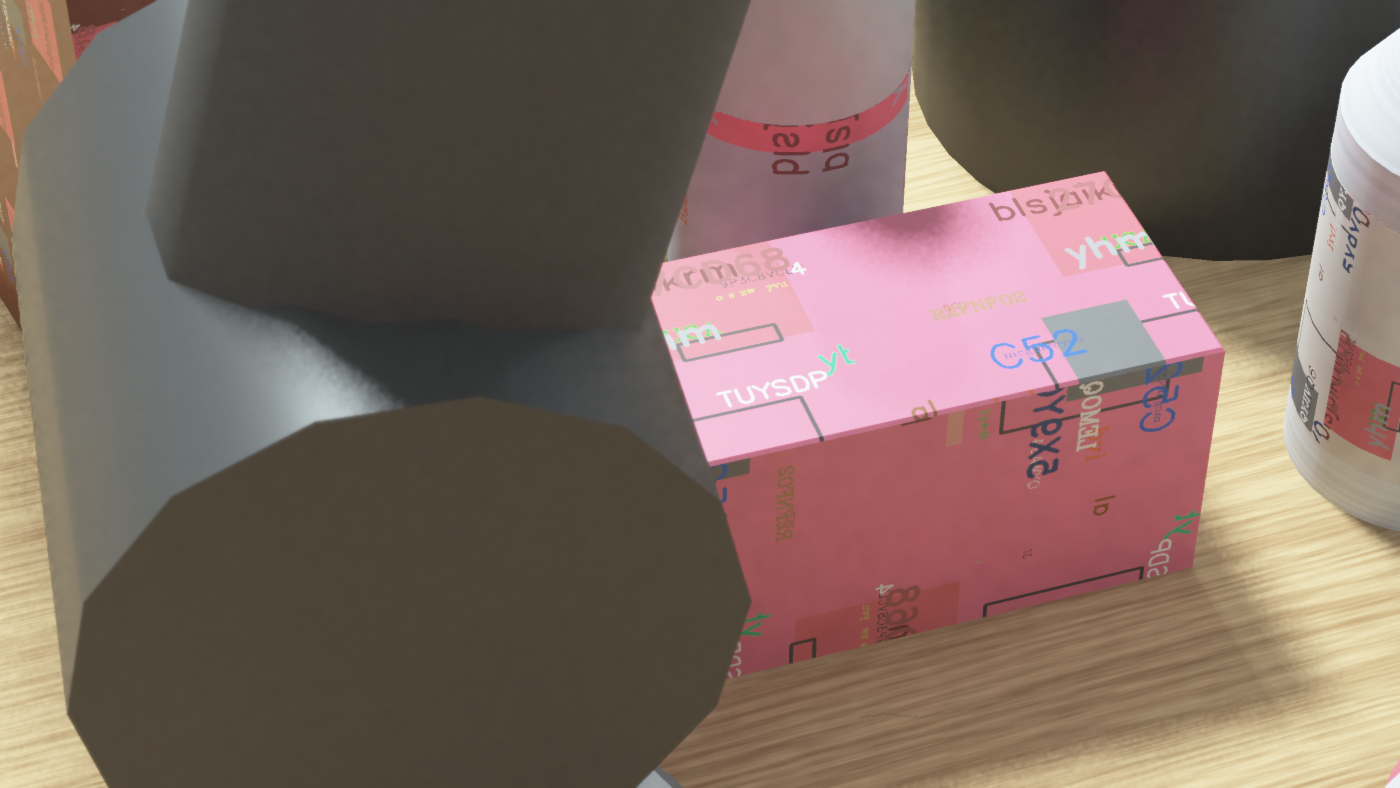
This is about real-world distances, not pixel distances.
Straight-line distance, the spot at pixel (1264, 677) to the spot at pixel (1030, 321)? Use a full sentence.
The distance from the spot at pixel (1264, 677) to the spot at pixel (1030, 321) is 10.1 cm.

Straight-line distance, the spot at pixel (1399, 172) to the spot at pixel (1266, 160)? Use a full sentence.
The distance from the spot at pixel (1399, 172) to the spot at pixel (1266, 160) is 11.6 cm.

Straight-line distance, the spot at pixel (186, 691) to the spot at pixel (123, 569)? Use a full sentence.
The distance from the spot at pixel (186, 691) to the spot at pixel (123, 569) is 2.9 cm.

